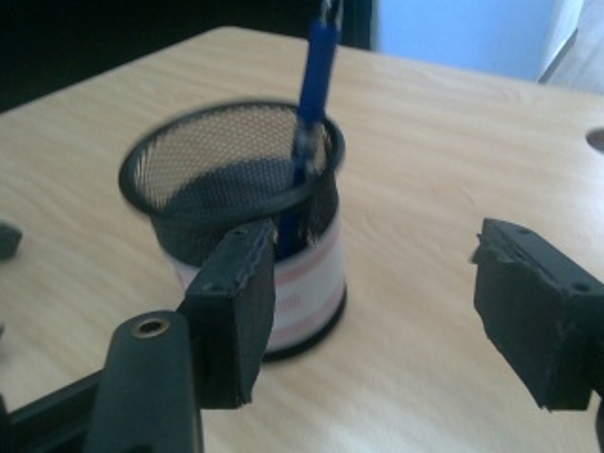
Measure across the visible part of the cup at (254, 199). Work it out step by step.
Real size ≈ 12.3 cm
Opposite edges: (198, 112), (335, 322)
Size in the image = √((335 - 198)² + (322 - 112)²) = 251 px
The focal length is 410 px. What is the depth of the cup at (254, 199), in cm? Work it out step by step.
Depth = focal length · real size / size in the image = 410 · 12.3 / 251 = 20.1 cm
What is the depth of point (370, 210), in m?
0.284
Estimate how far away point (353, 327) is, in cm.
21.5
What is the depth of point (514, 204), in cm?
28.0
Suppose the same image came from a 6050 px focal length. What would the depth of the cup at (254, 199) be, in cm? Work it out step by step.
Depth = focal length · real size / size in the image = 6050 · 12.3 / 251 = 296.5 cm
